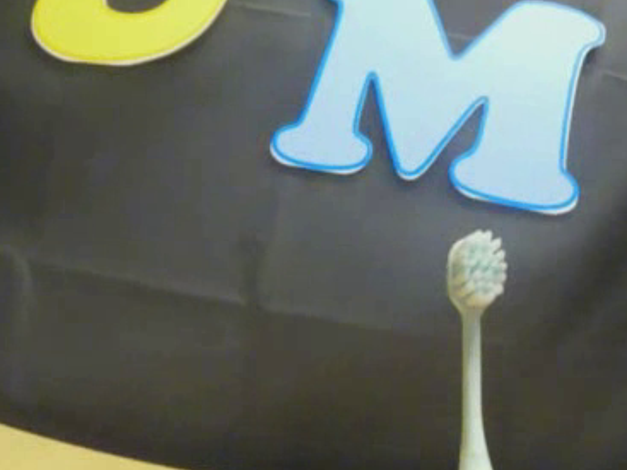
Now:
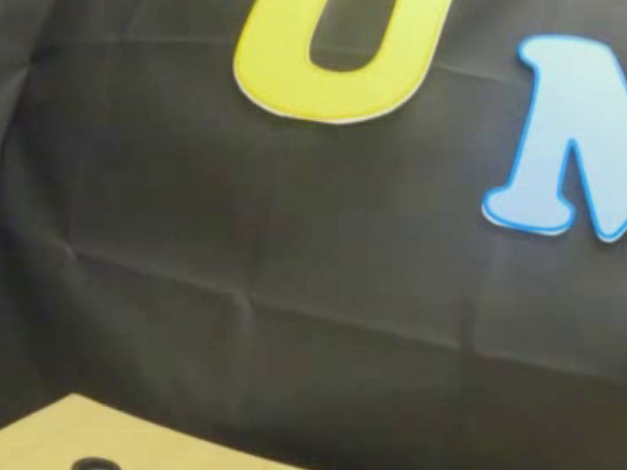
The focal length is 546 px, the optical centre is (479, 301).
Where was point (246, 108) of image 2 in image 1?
[39, 57]
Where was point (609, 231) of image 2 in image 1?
[410, 168]
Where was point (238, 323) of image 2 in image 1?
[21, 289]
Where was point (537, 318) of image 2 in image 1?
[329, 268]
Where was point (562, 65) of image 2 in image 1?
out of view
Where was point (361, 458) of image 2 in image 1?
[154, 437]
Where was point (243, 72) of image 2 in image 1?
[39, 20]
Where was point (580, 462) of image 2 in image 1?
[392, 431]
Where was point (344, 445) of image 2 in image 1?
[134, 422]
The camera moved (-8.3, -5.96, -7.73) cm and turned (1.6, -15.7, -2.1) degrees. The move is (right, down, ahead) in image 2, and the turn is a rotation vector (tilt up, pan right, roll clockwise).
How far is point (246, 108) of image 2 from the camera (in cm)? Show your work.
In image 1: (39, 57)
Lens distortion: too large to triangulate
Depth by eye ≈ 75.7 cm
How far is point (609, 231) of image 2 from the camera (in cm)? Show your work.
In image 1: (410, 168)
Lens distortion: too large to triangulate
Depth by eye ≈ 77.7 cm
